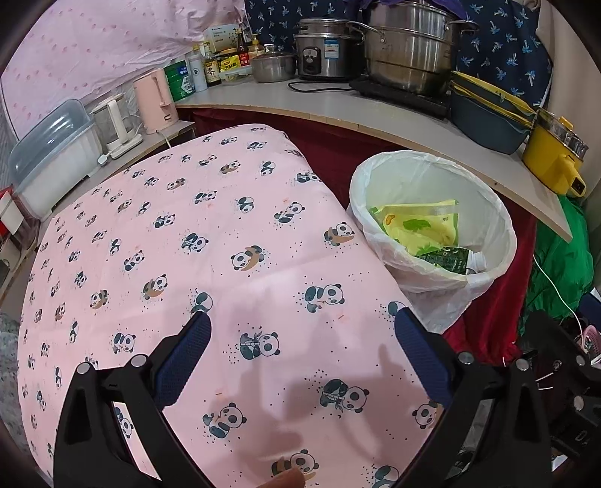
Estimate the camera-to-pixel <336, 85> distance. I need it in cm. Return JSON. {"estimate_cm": 63.3}
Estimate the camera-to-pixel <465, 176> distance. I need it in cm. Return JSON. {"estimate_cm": 30.6}
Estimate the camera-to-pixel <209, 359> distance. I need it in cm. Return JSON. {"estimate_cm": 17.3}
